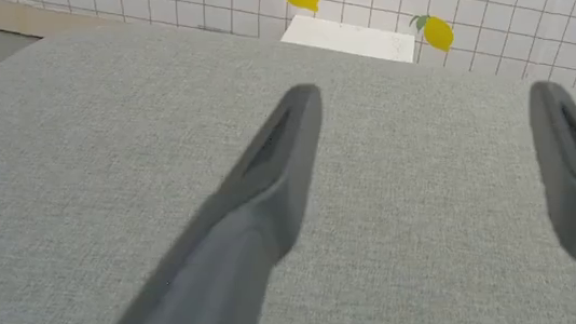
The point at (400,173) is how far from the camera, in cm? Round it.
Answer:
Roughly 29 cm.
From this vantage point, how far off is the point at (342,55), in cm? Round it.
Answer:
Roughly 41 cm.
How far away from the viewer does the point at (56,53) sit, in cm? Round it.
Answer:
Roughly 41 cm.
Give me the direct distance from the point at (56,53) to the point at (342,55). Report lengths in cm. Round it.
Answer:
Roughly 20 cm.
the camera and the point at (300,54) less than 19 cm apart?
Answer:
No.
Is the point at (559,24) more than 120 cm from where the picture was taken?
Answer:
No.
